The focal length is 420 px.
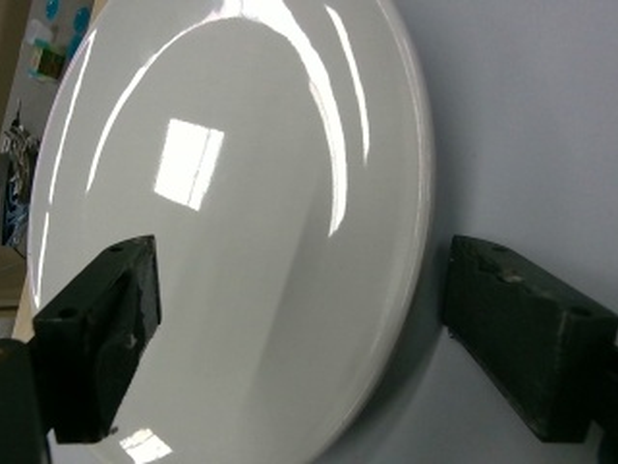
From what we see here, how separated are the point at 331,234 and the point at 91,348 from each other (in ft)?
0.264

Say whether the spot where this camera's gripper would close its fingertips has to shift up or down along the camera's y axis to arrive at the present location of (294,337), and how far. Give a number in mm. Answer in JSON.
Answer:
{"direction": "down", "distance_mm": 26}

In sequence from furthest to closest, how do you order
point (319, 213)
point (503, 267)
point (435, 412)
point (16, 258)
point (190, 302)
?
point (16, 258)
point (190, 302)
point (319, 213)
point (435, 412)
point (503, 267)

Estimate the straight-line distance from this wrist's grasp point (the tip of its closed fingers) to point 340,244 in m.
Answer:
0.020

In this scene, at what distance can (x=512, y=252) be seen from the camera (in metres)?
0.095

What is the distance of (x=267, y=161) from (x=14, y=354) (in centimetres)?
10.4

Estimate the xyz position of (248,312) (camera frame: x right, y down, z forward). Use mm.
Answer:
(-22, 28, 146)

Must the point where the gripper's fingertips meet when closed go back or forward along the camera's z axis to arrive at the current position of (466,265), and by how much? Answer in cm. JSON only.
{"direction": "back", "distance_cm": 2.7}

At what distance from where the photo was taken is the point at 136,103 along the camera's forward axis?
195 millimetres

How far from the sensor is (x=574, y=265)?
100mm

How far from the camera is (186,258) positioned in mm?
167

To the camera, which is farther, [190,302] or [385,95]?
[190,302]

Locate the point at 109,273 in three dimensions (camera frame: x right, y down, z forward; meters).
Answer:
(-0.039, 0.008, 0.079)

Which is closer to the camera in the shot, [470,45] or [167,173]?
[470,45]

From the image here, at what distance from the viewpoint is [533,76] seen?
10.8 cm

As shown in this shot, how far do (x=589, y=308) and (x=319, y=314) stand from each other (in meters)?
0.075

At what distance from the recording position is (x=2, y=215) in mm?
1768

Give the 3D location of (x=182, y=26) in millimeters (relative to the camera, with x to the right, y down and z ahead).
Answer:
(-57, -92, 182)

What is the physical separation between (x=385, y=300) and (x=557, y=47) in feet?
0.247

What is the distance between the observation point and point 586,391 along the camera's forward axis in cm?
7.0

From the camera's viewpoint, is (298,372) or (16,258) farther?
(16,258)

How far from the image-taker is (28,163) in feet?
5.586

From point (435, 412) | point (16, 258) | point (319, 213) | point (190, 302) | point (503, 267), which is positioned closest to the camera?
point (503, 267)

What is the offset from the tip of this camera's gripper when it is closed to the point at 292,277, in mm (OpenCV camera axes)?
(-5, 7, 24)

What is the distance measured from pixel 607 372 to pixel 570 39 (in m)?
0.078

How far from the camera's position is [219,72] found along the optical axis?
0.168 meters

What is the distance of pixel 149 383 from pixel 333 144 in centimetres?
12.2
